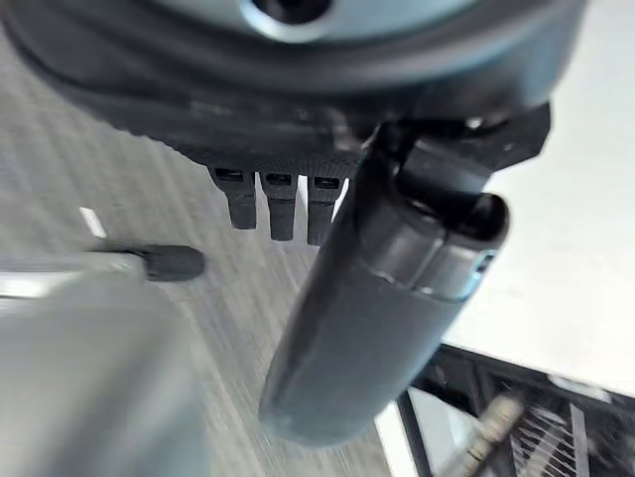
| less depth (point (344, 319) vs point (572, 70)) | point (344, 319) |
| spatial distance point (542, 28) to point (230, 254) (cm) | 68.7 |
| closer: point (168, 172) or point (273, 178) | point (273, 178) |
